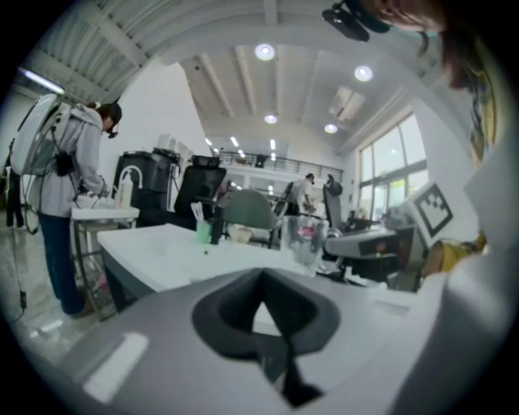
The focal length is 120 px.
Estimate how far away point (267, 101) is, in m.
5.161
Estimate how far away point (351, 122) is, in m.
4.186
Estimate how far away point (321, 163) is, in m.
6.002
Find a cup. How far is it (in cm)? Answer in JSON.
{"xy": [303, 233], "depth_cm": 17.1}
